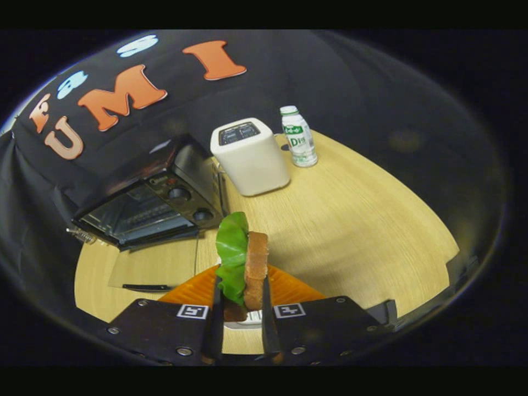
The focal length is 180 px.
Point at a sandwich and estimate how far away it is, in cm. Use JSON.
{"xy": [248, 264], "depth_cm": 11.5}
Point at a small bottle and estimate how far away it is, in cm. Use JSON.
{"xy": [299, 137], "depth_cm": 36.3}
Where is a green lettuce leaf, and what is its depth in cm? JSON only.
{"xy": [231, 250], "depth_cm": 12.5}
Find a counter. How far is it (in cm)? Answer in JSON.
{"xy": [352, 231], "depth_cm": 25.8}
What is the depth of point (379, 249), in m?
0.212
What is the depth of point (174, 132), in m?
0.637
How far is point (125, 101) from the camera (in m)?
0.469
